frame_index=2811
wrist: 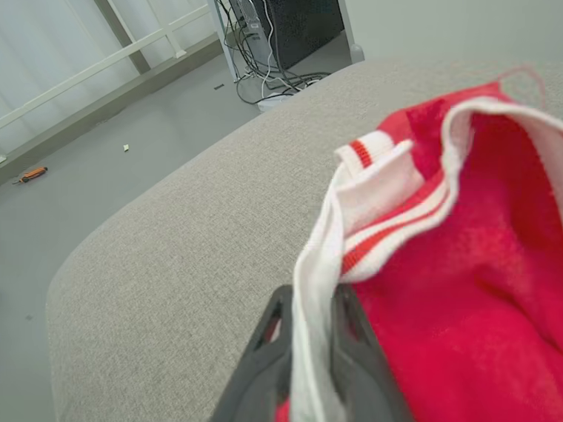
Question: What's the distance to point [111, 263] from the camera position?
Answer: 12.8 inches

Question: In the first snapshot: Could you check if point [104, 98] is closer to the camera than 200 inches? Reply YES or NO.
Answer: YES

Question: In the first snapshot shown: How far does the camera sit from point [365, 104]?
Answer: 14.0 inches

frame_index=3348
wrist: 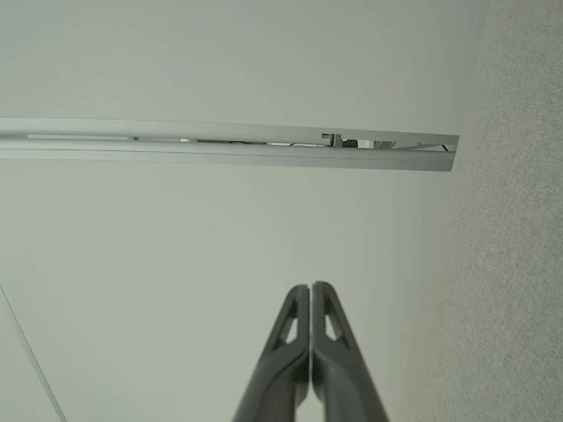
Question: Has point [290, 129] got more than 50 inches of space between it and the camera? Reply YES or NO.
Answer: NO

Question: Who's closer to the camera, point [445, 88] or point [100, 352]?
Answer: Point [445, 88]

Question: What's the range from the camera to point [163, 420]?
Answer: 38.8 inches

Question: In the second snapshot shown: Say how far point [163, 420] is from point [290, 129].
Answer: 34.3 inches

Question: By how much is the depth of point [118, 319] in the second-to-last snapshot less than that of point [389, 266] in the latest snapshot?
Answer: 19.6 inches

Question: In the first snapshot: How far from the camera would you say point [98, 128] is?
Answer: 75.5 inches

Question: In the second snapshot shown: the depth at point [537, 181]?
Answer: 8.5 inches

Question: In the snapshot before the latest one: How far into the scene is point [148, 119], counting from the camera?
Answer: 72.0 inches

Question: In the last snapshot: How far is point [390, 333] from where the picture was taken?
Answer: 31.7 inches

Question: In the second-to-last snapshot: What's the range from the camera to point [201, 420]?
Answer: 6.5 inches

